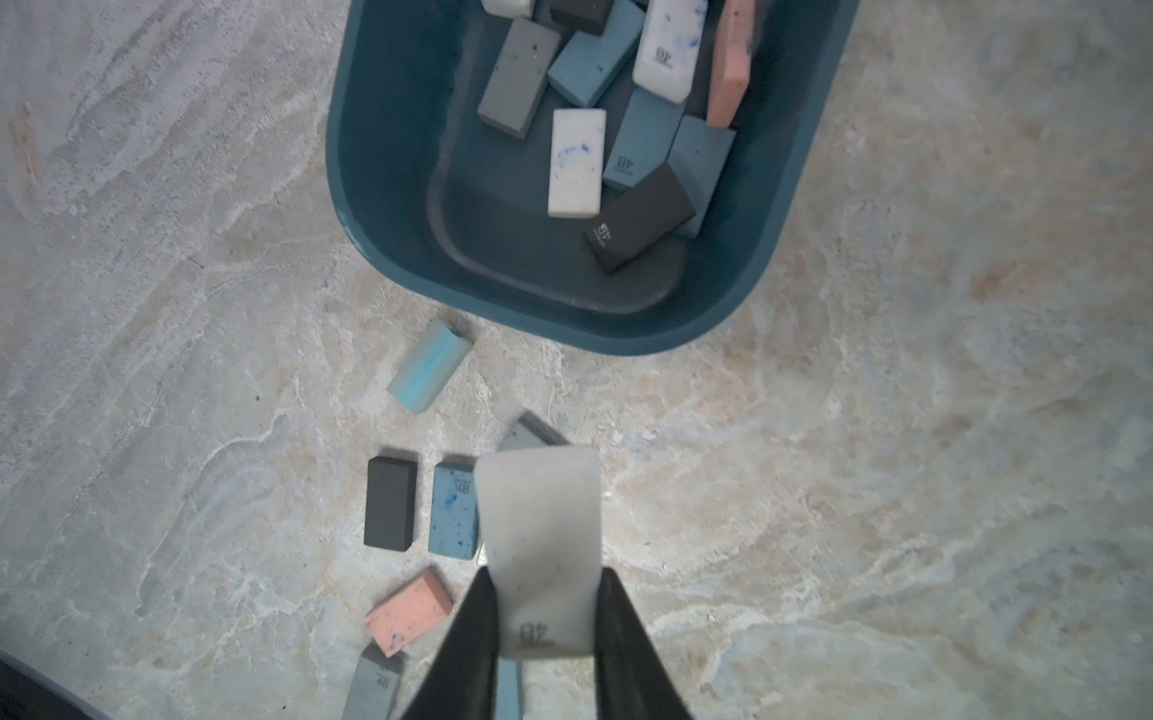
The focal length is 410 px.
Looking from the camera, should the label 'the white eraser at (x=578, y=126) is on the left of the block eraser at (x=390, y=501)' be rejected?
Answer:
yes
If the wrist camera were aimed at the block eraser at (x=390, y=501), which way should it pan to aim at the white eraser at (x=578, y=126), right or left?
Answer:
right
